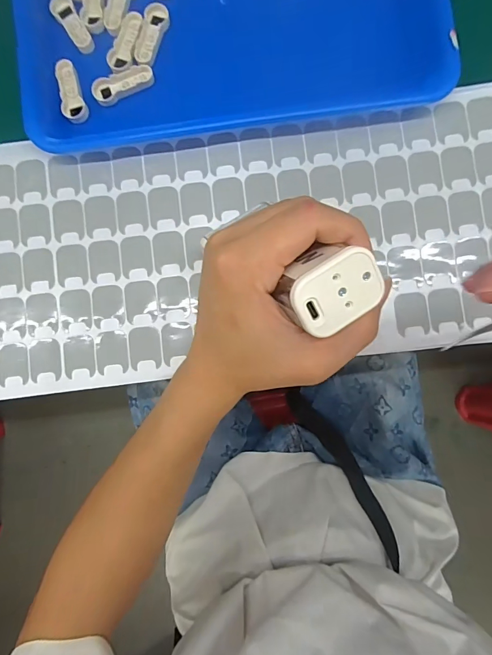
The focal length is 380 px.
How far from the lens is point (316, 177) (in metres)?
0.305

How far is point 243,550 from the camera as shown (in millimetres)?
399

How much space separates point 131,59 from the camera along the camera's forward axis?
1.009 feet

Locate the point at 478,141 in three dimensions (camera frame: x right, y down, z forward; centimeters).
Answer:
(18.5, -14.8, 30.3)

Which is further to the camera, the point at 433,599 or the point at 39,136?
the point at 433,599

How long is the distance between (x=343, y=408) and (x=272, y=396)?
179 mm

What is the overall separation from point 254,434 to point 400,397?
18.0 cm

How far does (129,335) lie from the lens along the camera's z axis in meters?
0.303

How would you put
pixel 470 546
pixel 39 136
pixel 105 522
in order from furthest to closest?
pixel 470 546, pixel 39 136, pixel 105 522

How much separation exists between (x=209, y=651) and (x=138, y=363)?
0.729 ft

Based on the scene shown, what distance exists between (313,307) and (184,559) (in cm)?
39.8

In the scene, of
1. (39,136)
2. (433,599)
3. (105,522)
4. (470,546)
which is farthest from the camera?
(470,546)

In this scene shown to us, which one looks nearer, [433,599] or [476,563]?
[433,599]

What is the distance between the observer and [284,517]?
1.349 feet

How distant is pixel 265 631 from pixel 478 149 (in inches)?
15.83

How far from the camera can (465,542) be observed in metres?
0.871

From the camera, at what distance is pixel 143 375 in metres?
0.301

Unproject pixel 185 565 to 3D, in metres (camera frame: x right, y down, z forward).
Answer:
(-0.068, 0.268, 0.434)

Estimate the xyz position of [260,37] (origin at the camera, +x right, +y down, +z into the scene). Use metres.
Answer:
(0.012, -0.244, 0.315)

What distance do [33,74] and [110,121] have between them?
0.211ft

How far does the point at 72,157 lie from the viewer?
305mm

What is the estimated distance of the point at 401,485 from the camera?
432 mm

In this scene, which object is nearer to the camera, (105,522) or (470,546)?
(105,522)
